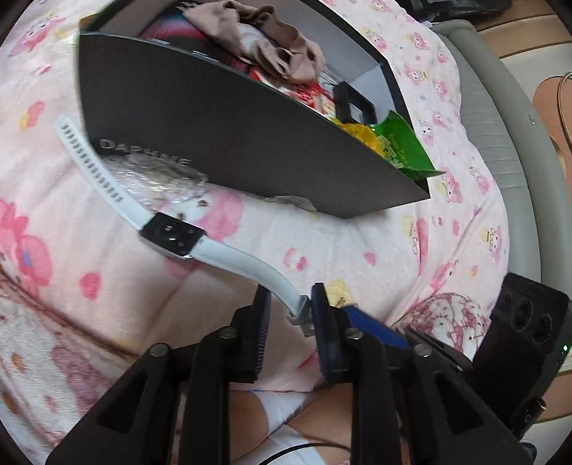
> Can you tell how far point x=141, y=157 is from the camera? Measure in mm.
I'd say 130 millimeters.
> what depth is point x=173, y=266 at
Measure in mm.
Roughly 136 millimeters.
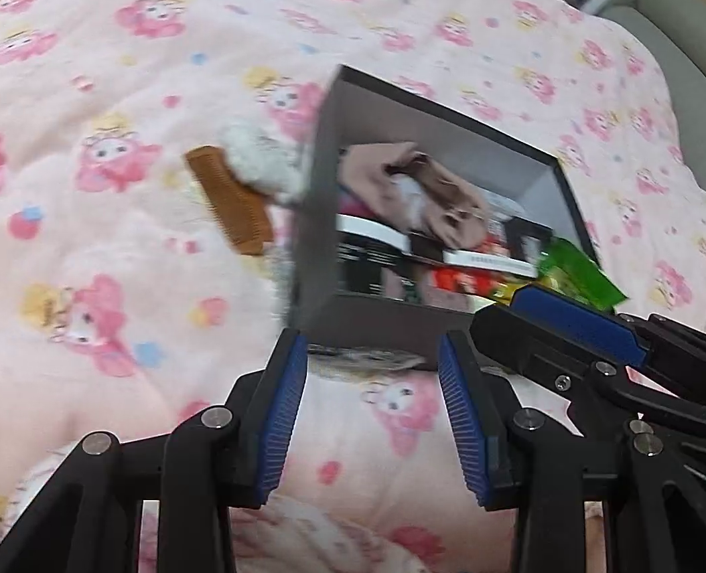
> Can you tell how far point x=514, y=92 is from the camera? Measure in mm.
I'd say 677 millimeters.
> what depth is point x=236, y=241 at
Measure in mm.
Roughly 327 millimeters.
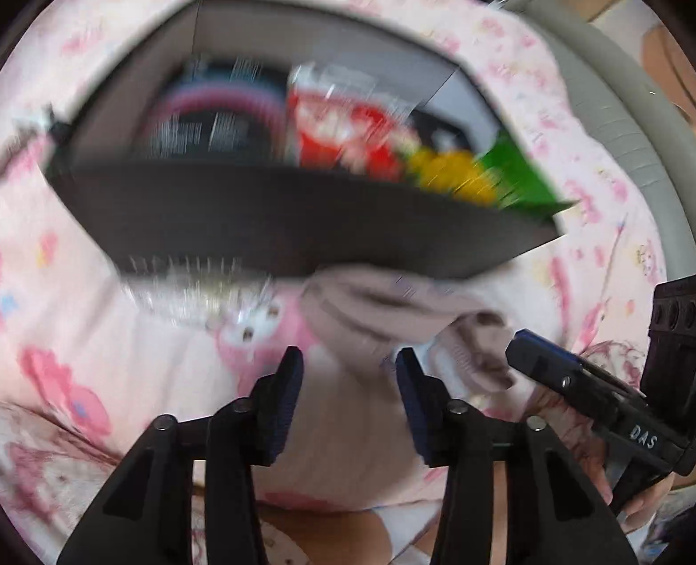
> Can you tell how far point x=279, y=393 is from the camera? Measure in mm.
I'd say 83 millimeters.
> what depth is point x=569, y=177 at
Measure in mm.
Roughly 315 millimeters.
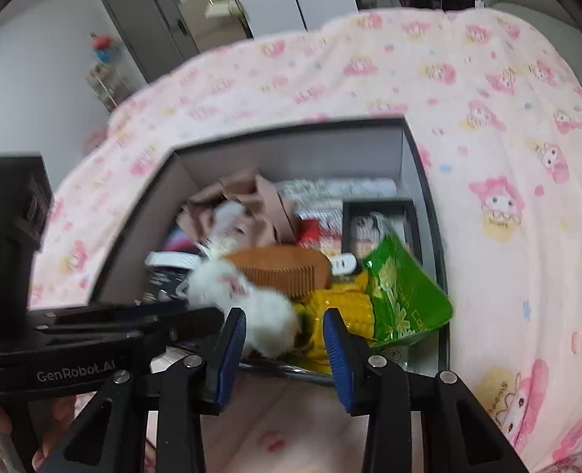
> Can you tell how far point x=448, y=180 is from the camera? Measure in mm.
I'd say 256 millimeters.
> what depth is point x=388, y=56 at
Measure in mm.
Roughly 470 millimeters.
